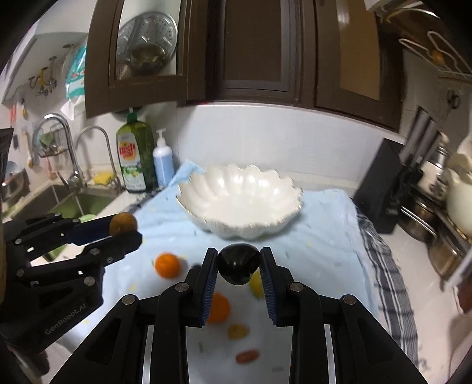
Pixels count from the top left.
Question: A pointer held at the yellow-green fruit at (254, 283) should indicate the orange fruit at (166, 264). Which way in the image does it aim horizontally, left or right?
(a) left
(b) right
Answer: a

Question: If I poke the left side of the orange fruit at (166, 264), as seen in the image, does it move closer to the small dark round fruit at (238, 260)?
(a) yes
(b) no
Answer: a

